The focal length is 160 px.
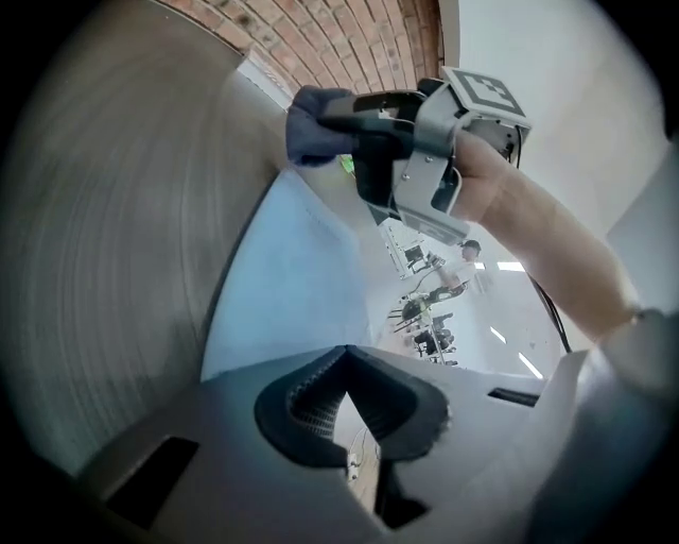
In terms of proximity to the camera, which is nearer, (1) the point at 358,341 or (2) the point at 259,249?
(2) the point at 259,249

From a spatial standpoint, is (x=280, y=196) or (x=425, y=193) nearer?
(x=425, y=193)

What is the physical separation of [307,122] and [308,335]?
18.3 cm

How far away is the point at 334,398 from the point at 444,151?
7.14 inches

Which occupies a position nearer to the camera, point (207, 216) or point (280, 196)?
point (207, 216)

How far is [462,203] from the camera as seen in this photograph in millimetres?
100

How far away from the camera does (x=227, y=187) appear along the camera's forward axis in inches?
3.66

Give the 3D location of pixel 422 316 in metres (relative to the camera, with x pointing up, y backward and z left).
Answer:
(-1.092, -3.311, -1.828)

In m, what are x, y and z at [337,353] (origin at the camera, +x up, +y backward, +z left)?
(-0.056, -0.097, 0.002)

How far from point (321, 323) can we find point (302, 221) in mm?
95

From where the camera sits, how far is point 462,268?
3.431m

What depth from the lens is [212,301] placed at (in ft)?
0.209

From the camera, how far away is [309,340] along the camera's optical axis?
10.0 cm

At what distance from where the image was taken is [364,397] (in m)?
0.084

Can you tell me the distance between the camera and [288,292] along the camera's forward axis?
0.331 ft

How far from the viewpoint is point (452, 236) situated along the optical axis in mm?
99

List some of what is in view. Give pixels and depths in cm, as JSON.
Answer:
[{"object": "notebook", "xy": [288, 288], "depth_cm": 10.2}, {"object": "cloth", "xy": [313, 129], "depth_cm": 12.1}]

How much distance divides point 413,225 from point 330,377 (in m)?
0.125
